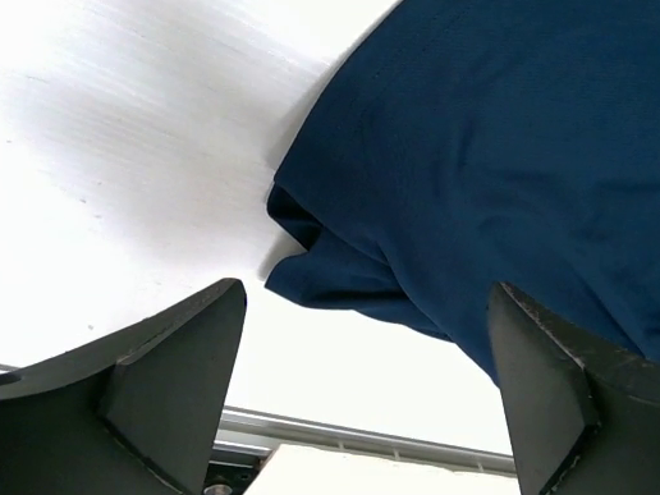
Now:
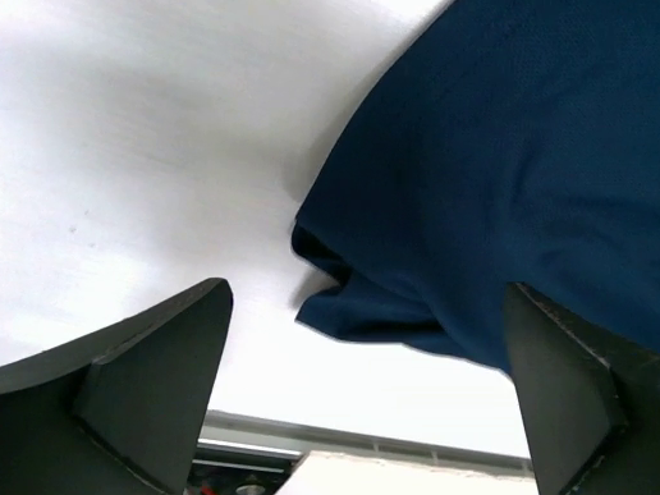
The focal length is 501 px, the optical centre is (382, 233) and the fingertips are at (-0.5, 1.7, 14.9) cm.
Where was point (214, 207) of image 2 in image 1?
[202, 174]
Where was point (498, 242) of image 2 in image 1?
[445, 209]
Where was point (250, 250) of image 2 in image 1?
[231, 216]
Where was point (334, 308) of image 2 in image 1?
[299, 275]
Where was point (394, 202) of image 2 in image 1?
[357, 168]
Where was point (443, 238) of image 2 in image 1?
[399, 204]
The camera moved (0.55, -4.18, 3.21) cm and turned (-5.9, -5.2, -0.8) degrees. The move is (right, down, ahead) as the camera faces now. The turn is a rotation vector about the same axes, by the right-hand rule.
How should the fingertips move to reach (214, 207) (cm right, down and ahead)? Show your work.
Same point in image 1: (202, 174)
Lens distortion: small
Corrected for the turn = (202, 174) rotated by (5.9, 5.2, 0.8) degrees = (250, 121)
Disparity in y = 121 - 207 = -86 px
Pixels from centre = 121 - 233 = -112 px
Depth = (focal length · move down - pixels from centre · move ahead) / disparity = (501 · (-4.18) - (-112) · 3.21) / (-86) = (-2094.18 - (-359.52)) / (-86) = -1734.66 / (-86) = 20.2 cm
Right of the camera = (x - centre x) · depth / focal length = (214 - 382) · 20.2 / 501 = -6.8 cm
Down from the camera = (y - centre y) · depth / focal length = (207 - 233) · 20.2 / 501 = -1.0 cm
Offset = (right, down, depth) - fingertips = (-6.8, -1.0, 20.2) - (-0.5, 1.7, 14.9) = (-6.3, -2.7, 5.3) cm
Between the fingers? no
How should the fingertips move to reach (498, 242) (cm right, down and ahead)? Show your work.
Same point in image 1: (445, 209)
Lens distortion: small
Corrected for the turn = (445, 209) rotated by (5.9, 5.2, 0.8) degrees = (494, 157)
Disparity in y = 157 - 242 = -85 px
Pixels from centre = 157 - 233 = -76 px
Depth = (focal length · move down - pixels from centre · move ahead) / disparity = (501 · (-4.18) - (-76) · 3.21) / (-85) = (-2094.18 - (-243.96)) / (-85) = -1850.22 / (-85) = 21.8 cm
Right of the camera = (x - centre x) · depth / focal length = (498 - 382) · 21.8 / 501 = 5.0 cm
Down from the camera = (y - centre y) · depth / focal length = (242 - 233) · 21.8 / 501 = 0.4 cm
Offset = (right, down, depth) - fingertips = (5.0, 0.4, 21.8) - (-0.5, 1.7, 14.9) = (5.5, -1.3, 6.9) cm
Between the fingers? no
